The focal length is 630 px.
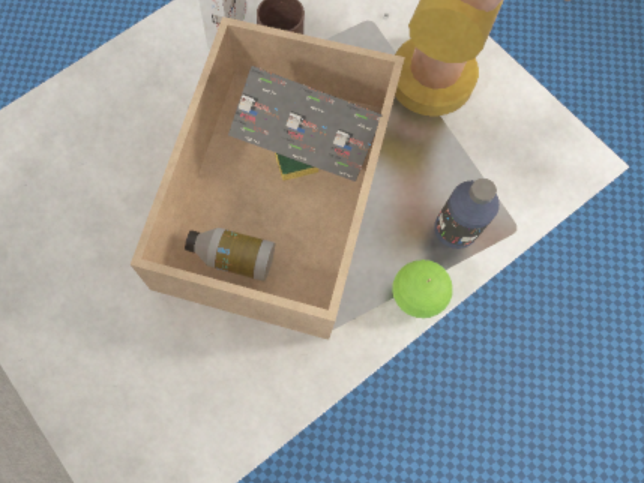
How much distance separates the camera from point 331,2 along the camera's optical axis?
1050mm

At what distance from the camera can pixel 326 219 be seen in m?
0.918

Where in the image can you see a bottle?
(233,252)

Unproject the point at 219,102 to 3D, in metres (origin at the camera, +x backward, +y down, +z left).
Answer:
(-0.950, -0.210, 0.155)

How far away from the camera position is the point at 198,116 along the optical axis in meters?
0.856

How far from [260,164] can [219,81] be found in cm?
13.3

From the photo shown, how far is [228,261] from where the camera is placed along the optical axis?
84.0cm

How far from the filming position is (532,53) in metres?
2.062

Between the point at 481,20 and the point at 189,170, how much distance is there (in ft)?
1.387

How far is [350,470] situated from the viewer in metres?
1.615

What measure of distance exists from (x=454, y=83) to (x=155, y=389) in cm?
61.7

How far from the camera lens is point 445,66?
0.910 metres

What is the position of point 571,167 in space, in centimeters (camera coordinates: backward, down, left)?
(-96.9, -10.9, -36.4)

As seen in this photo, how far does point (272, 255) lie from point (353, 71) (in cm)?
28.9

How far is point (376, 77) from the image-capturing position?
91.6cm
